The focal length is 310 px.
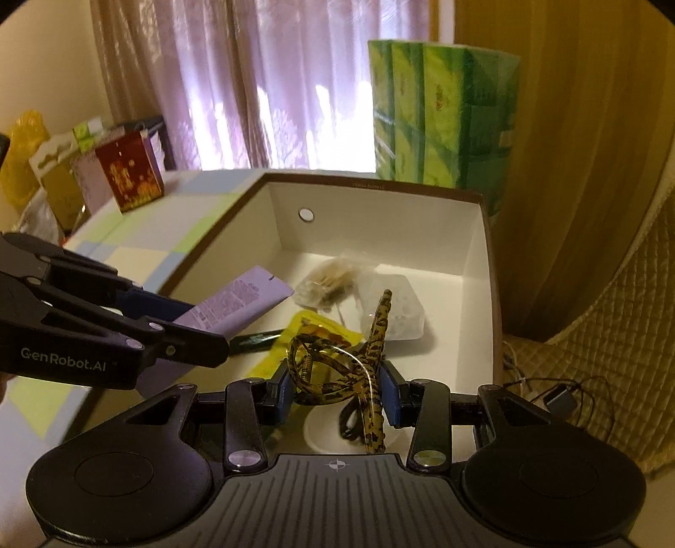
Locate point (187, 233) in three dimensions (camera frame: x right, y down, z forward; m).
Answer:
(-0.246, -0.097, 0.477)

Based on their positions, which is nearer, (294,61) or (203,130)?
(294,61)

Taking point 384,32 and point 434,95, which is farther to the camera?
point 384,32

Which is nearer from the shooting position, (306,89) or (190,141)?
(306,89)

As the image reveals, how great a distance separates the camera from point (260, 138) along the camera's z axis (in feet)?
4.436

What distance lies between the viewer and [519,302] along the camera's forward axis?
2.309 feet

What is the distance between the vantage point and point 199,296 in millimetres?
265

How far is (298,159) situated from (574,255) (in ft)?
4.325

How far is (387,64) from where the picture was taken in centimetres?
37.4

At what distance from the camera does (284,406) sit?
10.1 cm

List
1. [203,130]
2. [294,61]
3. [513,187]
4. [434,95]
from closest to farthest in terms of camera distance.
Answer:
1. [434,95]
2. [513,187]
3. [294,61]
4. [203,130]

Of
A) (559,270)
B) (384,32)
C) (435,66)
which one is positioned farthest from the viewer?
(384,32)

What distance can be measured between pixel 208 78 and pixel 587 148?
4.961 ft

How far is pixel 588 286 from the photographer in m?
0.598

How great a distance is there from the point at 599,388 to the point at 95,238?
1.088 m

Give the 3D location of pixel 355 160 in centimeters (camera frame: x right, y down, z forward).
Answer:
(8.9, -62.2, 140.8)

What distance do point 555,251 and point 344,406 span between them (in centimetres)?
60.6

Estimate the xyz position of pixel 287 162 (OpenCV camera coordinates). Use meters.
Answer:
(-0.243, -0.645, 1.476)

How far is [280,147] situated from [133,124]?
0.855m

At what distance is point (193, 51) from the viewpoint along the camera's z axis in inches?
41.59

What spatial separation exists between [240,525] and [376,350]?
0.114 meters

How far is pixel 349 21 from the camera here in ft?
3.015

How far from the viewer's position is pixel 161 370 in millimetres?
153
